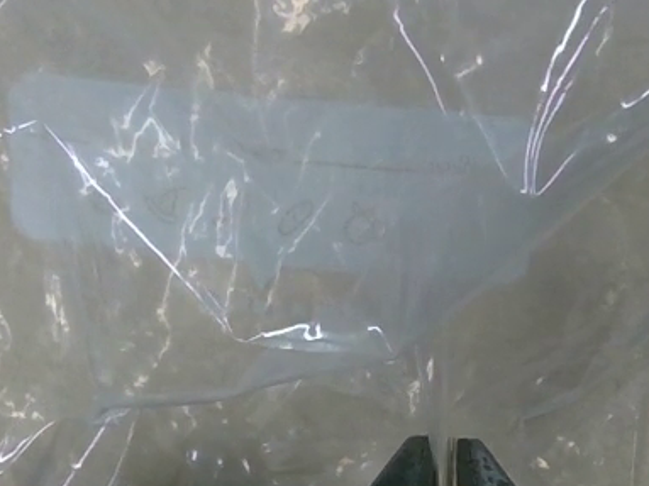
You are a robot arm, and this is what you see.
Q1. Estimate the camera's range to the surface at (531,224).
A1. ~161 mm

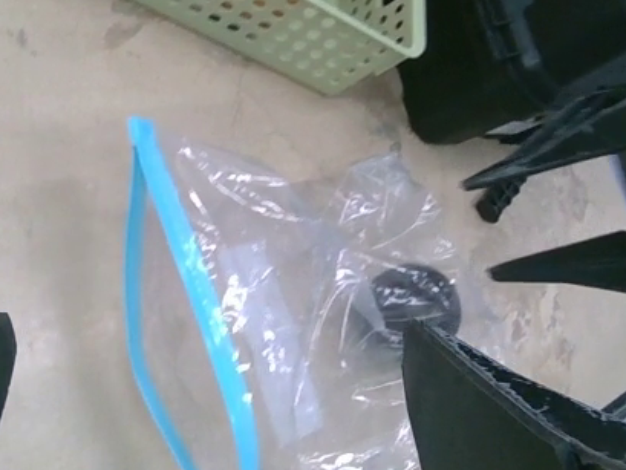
Q2. Estimate the camera's range to the surface at (97,290).
A2. ~352 mm

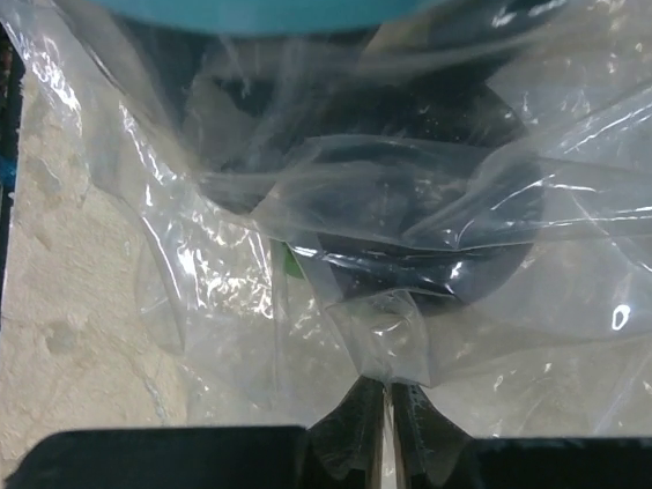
Q3. Estimate the camera's range to the surface at (523,47).
A3. ~140 mm

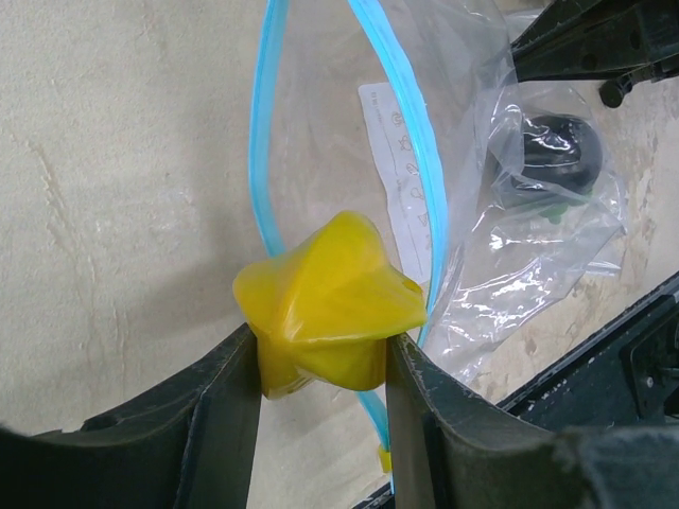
Q4. Estimate the camera's range to the surface at (253,243).
A4. ~228 mm

